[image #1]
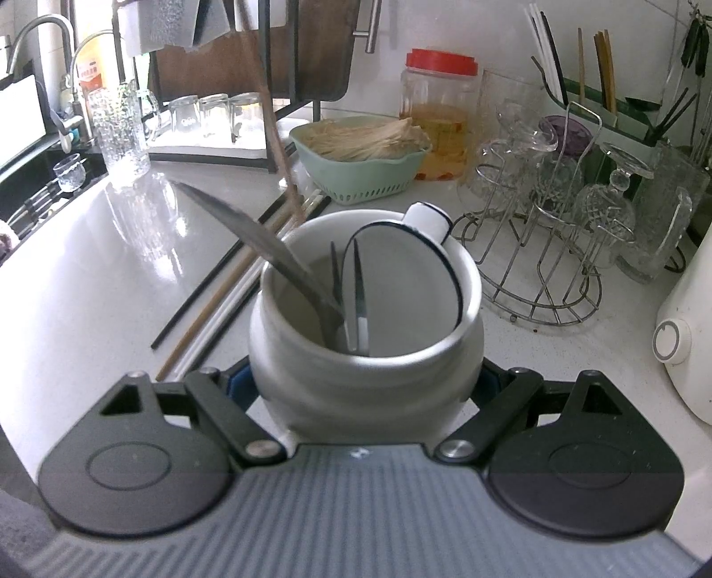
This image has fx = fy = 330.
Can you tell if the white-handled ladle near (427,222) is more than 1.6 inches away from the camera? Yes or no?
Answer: yes
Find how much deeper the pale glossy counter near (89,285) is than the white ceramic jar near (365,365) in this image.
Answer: around 7.0 inches
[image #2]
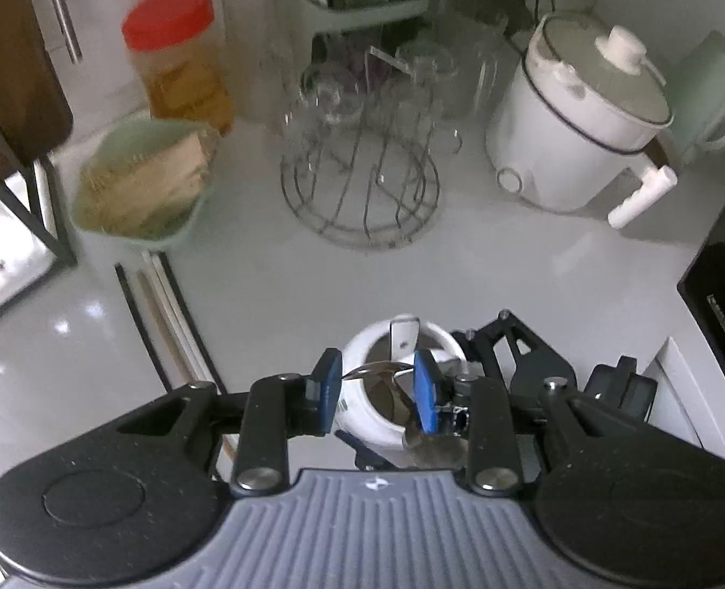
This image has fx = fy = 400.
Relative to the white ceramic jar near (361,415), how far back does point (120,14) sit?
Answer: around 2.1 inches
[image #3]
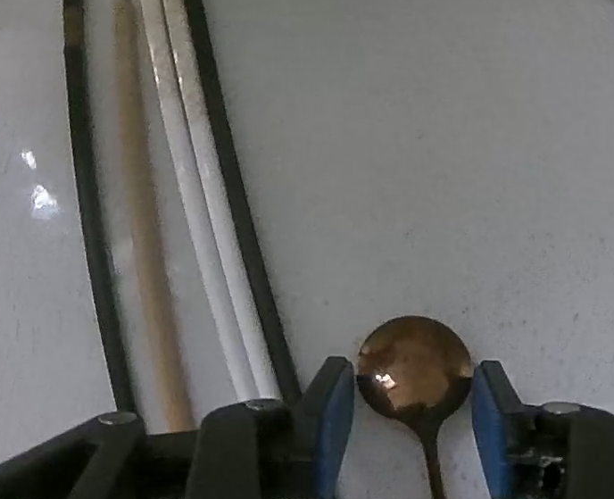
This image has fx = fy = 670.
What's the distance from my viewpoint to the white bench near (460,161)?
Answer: around 7.8 inches
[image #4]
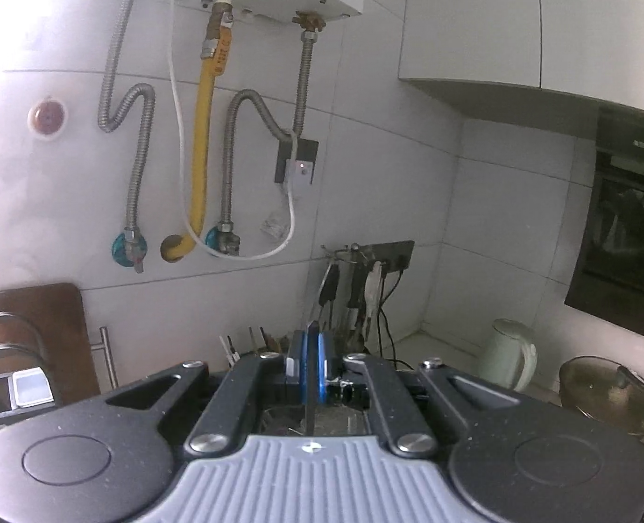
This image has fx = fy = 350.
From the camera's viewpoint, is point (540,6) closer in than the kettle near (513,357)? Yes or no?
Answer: yes
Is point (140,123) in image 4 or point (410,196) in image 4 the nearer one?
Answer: point (140,123) in image 4
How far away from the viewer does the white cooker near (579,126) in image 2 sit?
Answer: around 12.5 inches
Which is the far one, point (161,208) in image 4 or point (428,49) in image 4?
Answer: point (428,49) in image 4
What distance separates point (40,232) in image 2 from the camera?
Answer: around 10.9 inches
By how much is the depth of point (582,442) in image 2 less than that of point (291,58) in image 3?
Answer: 5.9 inches
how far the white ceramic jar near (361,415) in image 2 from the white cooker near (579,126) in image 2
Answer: around 12.5 inches
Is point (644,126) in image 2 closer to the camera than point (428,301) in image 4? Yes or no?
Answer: yes
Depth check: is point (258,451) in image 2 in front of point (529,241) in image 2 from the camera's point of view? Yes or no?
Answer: yes
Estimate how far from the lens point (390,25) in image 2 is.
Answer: around 14.8 inches
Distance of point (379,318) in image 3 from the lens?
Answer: around 7.2 inches
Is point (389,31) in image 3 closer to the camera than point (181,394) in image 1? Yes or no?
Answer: no
